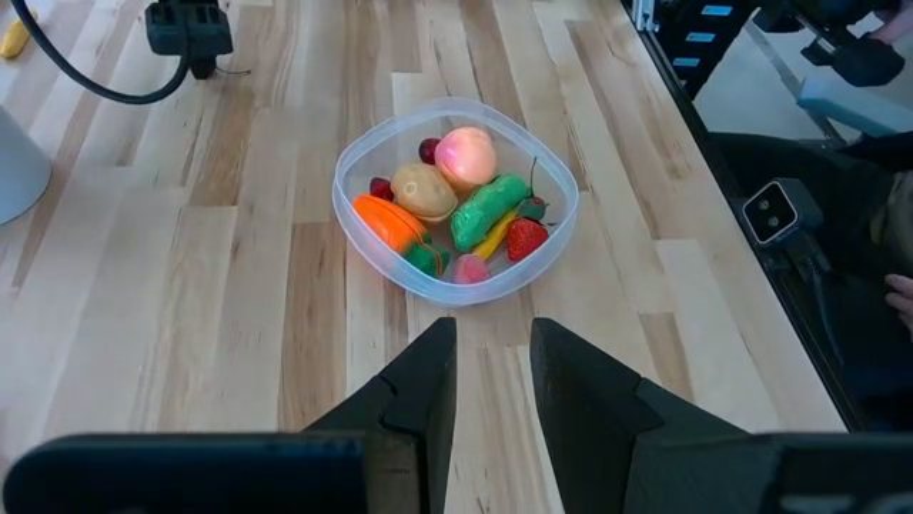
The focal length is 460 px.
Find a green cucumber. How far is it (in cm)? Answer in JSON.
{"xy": [485, 212], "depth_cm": 35.3}
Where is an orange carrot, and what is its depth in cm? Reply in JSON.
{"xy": [385, 226], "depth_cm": 33.8}
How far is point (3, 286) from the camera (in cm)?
31.9
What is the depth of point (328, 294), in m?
0.35
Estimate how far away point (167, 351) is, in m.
0.31
